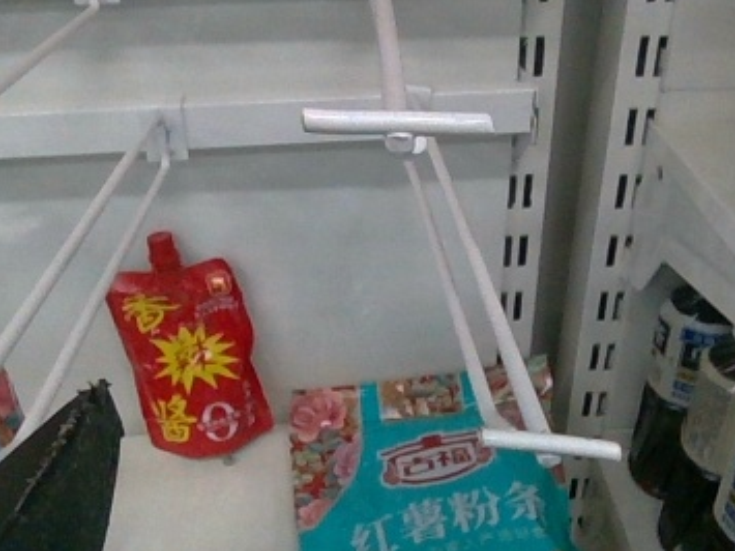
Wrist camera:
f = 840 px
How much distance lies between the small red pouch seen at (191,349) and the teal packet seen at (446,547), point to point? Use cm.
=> 22.5
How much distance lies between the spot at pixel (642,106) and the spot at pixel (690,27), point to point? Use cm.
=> 5.8
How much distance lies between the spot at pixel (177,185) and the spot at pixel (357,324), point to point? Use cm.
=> 16.9
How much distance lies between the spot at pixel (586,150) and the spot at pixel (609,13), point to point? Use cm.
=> 10.1
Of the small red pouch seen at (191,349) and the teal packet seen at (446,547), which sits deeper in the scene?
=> small red pouch
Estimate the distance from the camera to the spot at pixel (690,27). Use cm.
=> 51.9
